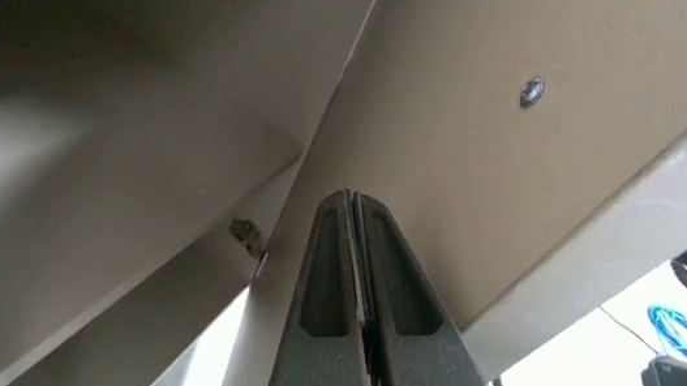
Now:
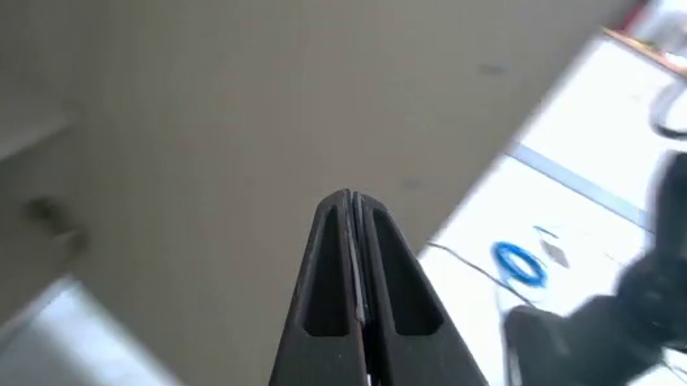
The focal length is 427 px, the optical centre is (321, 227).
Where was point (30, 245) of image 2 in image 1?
[221, 259]
